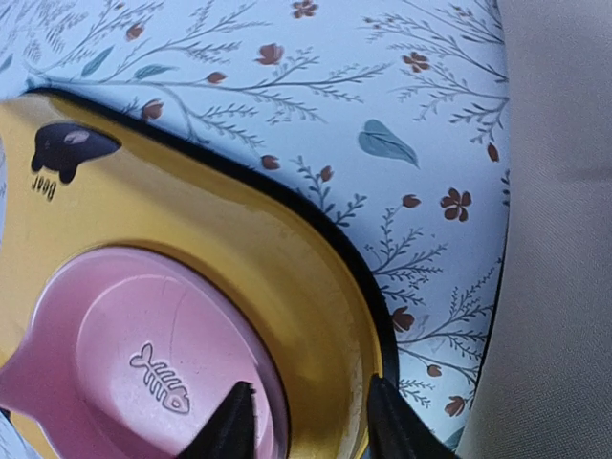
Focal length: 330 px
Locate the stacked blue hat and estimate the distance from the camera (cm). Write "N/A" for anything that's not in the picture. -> N/A
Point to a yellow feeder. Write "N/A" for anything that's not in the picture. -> 191,220
